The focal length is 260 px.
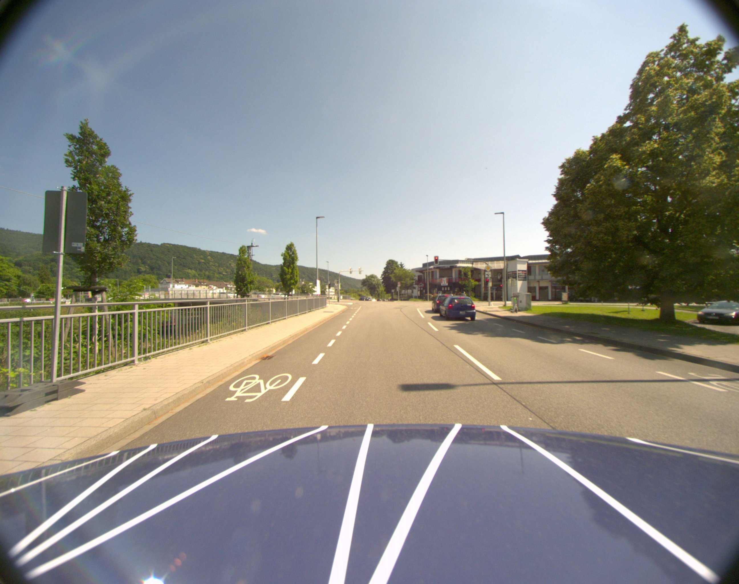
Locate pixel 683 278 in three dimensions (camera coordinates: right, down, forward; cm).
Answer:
(1178, -63, 979)

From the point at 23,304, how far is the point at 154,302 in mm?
86772

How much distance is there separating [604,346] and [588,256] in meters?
5.31

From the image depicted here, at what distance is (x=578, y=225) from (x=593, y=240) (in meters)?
1.85

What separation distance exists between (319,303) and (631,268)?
70.3 ft

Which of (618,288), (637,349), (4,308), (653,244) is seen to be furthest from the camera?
(4,308)

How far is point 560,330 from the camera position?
34.3 ft

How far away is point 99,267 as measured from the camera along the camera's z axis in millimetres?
6097

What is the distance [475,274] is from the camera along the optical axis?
59.8m

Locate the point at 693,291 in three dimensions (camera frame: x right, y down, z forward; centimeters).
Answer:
(1267, -13, 1019)

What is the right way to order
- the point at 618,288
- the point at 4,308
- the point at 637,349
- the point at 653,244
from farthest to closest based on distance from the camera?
the point at 4,308
the point at 618,288
the point at 653,244
the point at 637,349

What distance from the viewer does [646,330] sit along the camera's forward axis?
30.5 feet

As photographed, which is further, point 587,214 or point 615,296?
point 615,296

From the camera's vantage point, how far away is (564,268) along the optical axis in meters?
14.8

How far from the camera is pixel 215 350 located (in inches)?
292

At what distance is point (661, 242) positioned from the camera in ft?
32.1

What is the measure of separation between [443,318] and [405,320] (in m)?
3.22

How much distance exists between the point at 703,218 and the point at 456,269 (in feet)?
168

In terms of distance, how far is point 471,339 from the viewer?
9.13 m

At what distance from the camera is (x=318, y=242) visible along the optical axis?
84.8 ft

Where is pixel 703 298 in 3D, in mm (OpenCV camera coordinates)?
(12162, 114, 9492)

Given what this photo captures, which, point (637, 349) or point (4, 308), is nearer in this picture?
point (637, 349)

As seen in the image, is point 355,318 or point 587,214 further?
point 355,318
